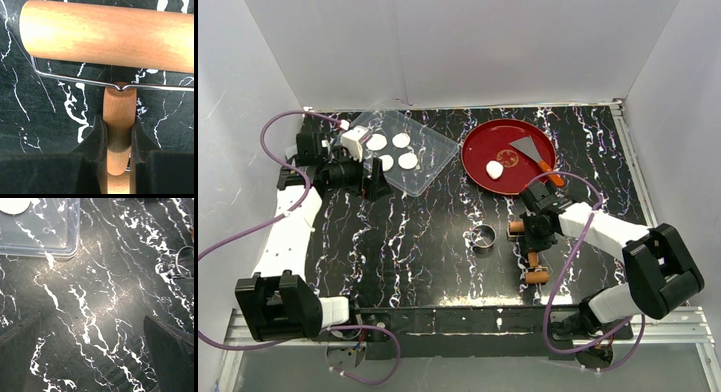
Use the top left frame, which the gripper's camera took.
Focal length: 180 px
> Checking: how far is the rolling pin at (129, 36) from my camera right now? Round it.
0.08 meters
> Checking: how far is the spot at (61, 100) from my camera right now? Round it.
0.15 meters
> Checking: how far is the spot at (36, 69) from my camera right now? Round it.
0.13 meters
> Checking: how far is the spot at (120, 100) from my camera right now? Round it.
0.11 meters
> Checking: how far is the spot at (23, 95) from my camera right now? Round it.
0.16 meters
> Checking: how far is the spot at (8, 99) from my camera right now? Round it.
0.16 meters
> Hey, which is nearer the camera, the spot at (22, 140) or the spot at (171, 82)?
The spot at (171, 82)
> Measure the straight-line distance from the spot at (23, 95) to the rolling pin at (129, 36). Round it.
0.11 meters
